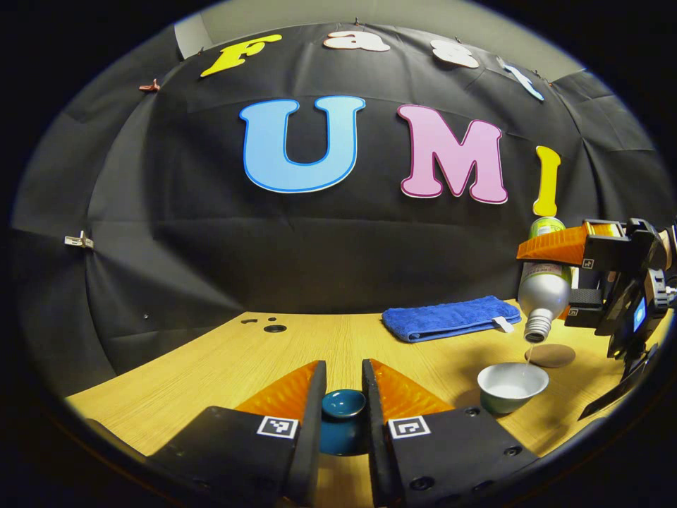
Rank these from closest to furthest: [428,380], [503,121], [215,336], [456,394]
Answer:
[456,394] < [428,380] < [215,336] < [503,121]

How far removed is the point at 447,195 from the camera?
54.6 cm

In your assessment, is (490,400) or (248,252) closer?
(490,400)

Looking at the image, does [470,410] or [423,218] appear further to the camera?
[423,218]

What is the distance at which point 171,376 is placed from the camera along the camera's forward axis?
8.33 inches

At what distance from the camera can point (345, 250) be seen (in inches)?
22.69

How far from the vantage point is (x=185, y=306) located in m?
0.531

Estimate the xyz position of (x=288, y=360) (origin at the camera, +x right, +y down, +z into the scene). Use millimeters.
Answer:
(-84, 201, 334)

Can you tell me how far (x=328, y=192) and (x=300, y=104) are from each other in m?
0.296

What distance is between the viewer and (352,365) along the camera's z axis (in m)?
0.322

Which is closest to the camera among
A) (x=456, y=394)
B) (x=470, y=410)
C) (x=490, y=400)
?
(x=470, y=410)

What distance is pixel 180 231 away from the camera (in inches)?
20.54

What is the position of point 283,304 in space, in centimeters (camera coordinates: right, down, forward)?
(-15.6, 16.2, 61.4)

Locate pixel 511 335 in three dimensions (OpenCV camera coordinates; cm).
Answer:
(36.3, 19.2, 34.1)

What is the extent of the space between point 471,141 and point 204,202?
77.2cm

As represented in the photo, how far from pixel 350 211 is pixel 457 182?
0.317m

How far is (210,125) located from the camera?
18.02 inches

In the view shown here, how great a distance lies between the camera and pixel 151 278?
1.563 feet

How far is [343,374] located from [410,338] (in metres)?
0.183

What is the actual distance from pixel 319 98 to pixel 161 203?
21.71 inches

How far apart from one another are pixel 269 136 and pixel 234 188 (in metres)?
0.175

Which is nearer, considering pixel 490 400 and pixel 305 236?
pixel 490 400

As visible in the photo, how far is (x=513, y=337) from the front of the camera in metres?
0.328
